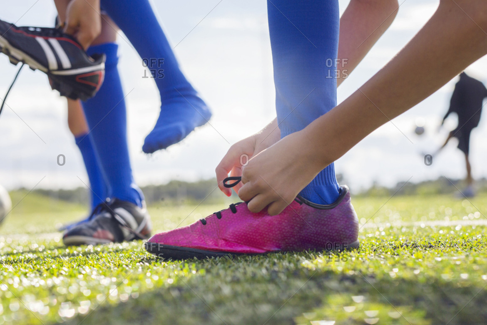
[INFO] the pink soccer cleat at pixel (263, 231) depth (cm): 60.5
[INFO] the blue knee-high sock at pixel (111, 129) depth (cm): 95.8
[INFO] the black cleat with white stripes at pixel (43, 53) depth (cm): 76.9
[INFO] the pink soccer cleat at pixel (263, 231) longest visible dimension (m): 0.240
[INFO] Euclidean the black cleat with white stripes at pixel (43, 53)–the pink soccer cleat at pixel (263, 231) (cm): 42.8
